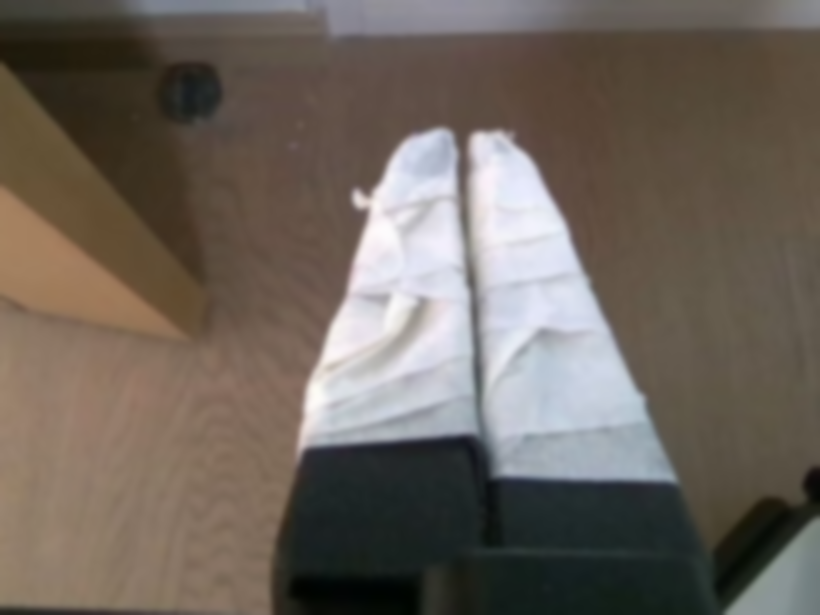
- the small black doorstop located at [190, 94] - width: 6.3cm
